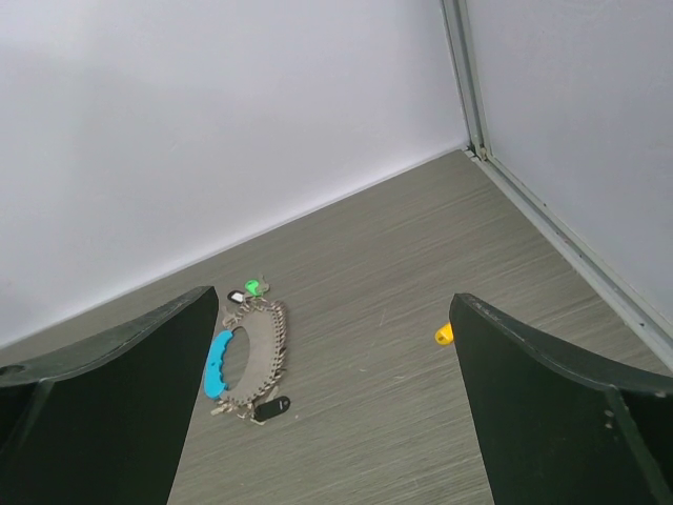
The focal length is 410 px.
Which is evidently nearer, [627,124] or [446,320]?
[627,124]

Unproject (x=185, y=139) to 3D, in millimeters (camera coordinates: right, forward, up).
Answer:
(-265, 713, 196)

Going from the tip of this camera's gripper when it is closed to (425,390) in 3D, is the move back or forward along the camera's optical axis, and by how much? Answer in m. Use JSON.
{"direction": "forward", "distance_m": 0.298}

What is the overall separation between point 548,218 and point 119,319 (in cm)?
78.2

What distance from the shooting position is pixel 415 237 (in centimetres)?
63.2

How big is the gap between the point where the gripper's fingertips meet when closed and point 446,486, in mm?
315

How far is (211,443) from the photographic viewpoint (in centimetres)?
50.2

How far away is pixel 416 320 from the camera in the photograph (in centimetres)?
52.0

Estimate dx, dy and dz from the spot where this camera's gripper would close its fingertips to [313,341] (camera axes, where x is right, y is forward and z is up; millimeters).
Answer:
(-30, 408, -103)

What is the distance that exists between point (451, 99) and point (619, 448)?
765 millimetres

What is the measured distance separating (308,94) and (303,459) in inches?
21.89

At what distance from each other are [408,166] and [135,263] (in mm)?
587

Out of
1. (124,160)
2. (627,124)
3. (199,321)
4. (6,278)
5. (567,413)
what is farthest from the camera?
(6,278)

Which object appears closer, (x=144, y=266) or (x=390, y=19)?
(x=390, y=19)

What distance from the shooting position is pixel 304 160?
0.771m

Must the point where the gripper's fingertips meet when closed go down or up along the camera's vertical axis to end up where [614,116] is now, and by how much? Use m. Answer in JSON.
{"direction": "up", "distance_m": 0.143}

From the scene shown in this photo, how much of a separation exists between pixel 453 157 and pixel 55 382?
0.752 meters

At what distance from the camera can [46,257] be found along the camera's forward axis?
80.7cm

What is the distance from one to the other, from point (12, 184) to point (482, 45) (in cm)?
81.5

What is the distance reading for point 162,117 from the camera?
0.685 meters

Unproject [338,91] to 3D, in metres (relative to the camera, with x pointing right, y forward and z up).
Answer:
(0.000, 0.704, 0.276)

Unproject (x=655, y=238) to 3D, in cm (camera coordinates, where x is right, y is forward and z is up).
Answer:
(30.2, 38.7, 1.3)

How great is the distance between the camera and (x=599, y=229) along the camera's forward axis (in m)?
0.475

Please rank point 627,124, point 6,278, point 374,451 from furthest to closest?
point 6,278 > point 374,451 > point 627,124

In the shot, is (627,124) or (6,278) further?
(6,278)

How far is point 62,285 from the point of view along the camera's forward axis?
0.850 meters

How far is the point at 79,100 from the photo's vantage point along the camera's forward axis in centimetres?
65.1
